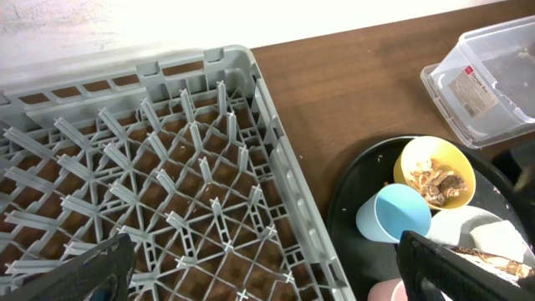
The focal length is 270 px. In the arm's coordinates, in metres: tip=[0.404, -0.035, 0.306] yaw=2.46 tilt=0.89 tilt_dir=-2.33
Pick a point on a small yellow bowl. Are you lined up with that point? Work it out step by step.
Small yellow bowl: pixel (428, 147)
Where the gripper would land, going straight down: (245, 268)
Gap right in the image ≈ 0.294 m
Gap up in the image ≈ 0.186 m
Image right, in the arm's axes = (cos(yaw), sin(yaw)) = (cos(2.46), sin(2.46)) = (-0.777, 0.630)
Image up, in the arm's axes = (-sin(yaw), cos(yaw)) = (-0.630, -0.777)
Move = gap right × image right + gap up × image up = 0.294 × (-0.777, 0.630) + 0.186 × (-0.630, -0.777) = (-0.346, 0.041) m
New position = tip + move = (0.404, -0.035) + (-0.346, 0.041) = (0.058, 0.006) m
Length of the move = √((-0.346)² + 0.041²) = 0.348 m
Lined up (within 0.02 m)? 0.348 ≥ 0.02, so no
